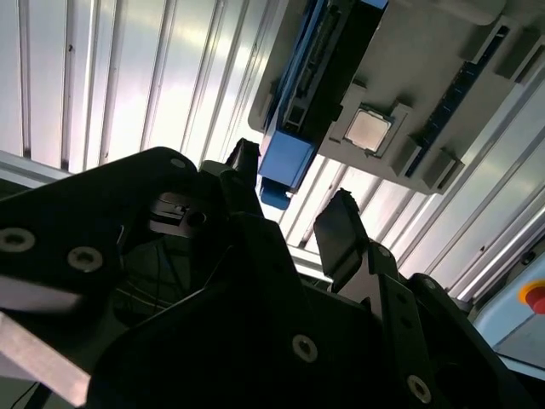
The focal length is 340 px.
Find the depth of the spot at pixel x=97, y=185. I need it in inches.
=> 3 in
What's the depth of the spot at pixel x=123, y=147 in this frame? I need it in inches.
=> 14 in
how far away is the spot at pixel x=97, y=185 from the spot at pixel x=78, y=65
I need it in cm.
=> 30 cm
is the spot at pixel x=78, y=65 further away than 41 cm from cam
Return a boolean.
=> false
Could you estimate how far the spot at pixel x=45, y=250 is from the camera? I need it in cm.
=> 6 cm
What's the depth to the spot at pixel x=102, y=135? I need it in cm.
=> 35 cm
